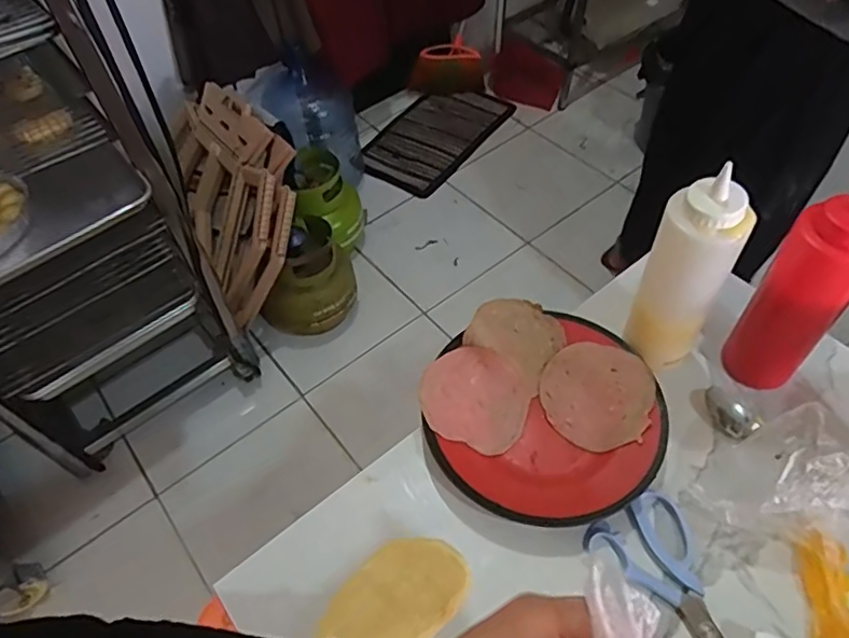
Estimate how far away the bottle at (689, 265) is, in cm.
52.4
